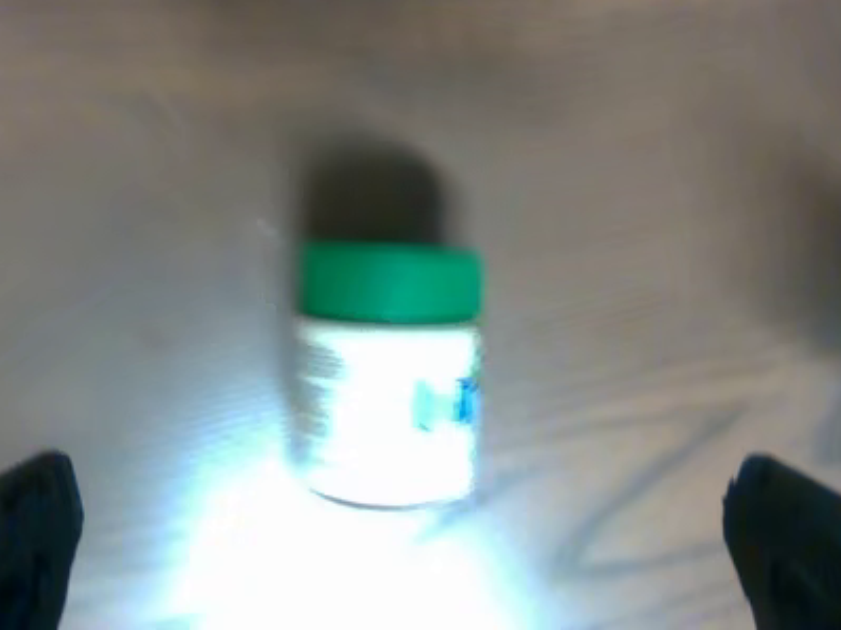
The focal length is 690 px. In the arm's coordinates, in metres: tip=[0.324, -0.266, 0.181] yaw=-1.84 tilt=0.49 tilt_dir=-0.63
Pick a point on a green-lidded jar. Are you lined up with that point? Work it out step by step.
Green-lidded jar: pixel (388, 293)
Spot straight below the gripper: (318, 351)
Offset right in the image ≈ 0.022 m
Offset up in the image ≈ 0.019 m
Image right, in the arm's axes = (cos(yaw), sin(yaw)) = (cos(-1.84), sin(-1.84)) = (-0.266, -0.964)
Image up, in the arm's axes = (-sin(yaw), cos(yaw)) = (0.964, -0.266)
Move = offset right * image right + offset up * image up = 0.022 * (-0.266, -0.964) + 0.019 * (0.964, -0.266) = (0.012, -0.026) m
Goal = tip + move = (0.324, -0.266) + (0.012, -0.026) = (0.336, -0.292) m
Distance to move = sqrt(0.012^2 + (-0.026)^2) = 0.029 m
Lined up (within 0.02 m)? 0.029 >= 0.02, so no
